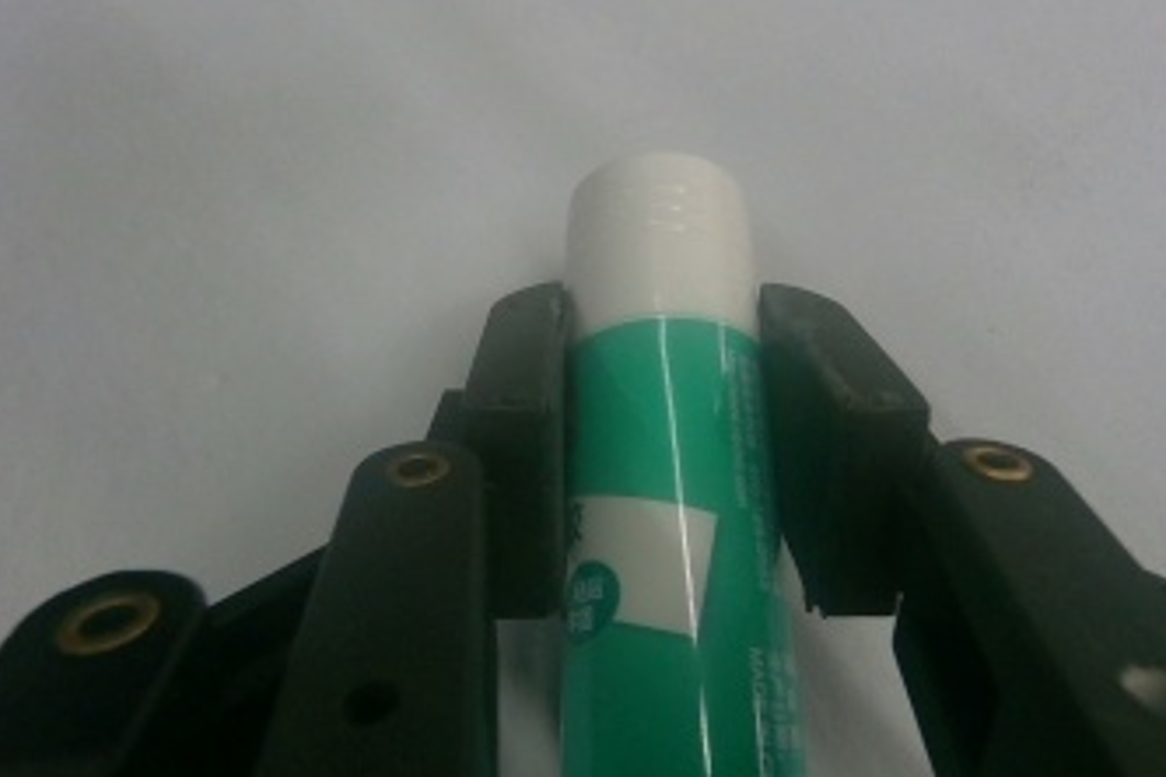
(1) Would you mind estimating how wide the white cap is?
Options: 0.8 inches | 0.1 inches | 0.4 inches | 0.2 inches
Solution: 0.8 inches
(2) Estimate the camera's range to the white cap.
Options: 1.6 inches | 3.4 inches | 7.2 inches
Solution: 3.4 inches
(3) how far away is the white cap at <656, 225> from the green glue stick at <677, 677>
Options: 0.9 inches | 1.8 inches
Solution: 1.8 inches
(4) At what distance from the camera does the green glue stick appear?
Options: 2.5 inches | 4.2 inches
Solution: 2.5 inches
